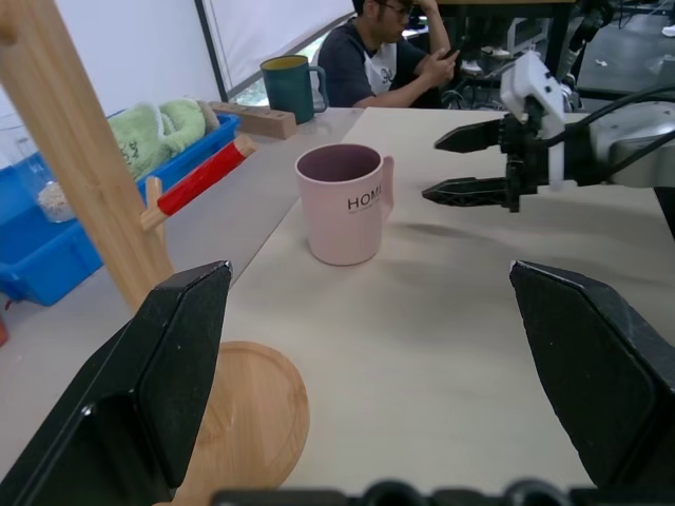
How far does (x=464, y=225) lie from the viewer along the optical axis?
443 millimetres

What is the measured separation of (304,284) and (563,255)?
24.6 centimetres

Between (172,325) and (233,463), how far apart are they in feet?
0.750

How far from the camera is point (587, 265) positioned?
1.224ft

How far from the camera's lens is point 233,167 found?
179mm

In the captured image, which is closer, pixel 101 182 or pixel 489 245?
pixel 101 182

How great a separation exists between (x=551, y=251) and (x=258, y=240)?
300mm

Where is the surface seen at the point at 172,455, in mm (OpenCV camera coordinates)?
(-27, 33, 67)

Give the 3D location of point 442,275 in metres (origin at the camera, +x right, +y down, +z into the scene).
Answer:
(0.099, 0.020, 0.390)

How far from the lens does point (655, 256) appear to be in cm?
37.1

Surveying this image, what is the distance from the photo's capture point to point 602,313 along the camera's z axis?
6.9 cm

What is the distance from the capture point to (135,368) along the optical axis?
0.061 meters

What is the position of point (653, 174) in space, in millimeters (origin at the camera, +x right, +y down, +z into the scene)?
(244, -61, 316)

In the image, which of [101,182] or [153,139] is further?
[153,139]

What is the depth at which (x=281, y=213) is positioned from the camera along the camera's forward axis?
1.672 feet

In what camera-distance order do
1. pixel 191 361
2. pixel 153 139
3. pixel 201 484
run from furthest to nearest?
pixel 153 139, pixel 201 484, pixel 191 361

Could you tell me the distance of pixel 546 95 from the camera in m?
0.308

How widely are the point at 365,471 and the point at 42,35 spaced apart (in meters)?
0.269

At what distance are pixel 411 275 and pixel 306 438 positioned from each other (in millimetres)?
181

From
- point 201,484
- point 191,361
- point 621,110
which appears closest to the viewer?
point 191,361

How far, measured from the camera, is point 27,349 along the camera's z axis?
375mm

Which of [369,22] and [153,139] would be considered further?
[369,22]

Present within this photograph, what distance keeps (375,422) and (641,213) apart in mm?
355
